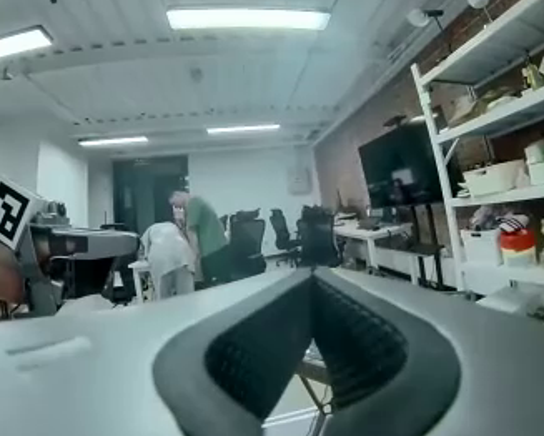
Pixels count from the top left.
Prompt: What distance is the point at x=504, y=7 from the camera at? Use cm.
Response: About 88.5 cm.

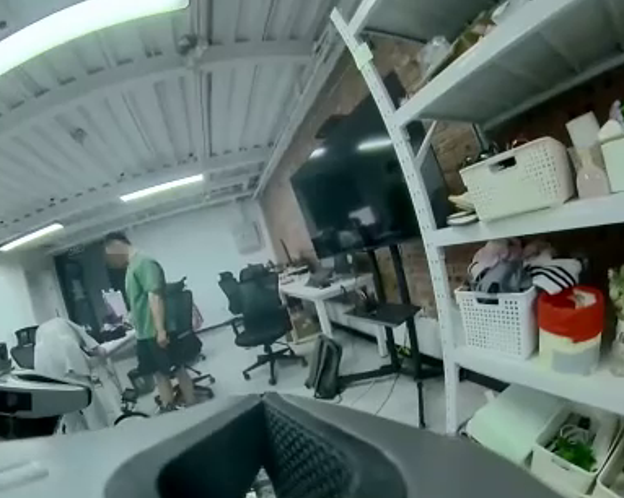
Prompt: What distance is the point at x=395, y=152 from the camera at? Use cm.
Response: About 111.1 cm.

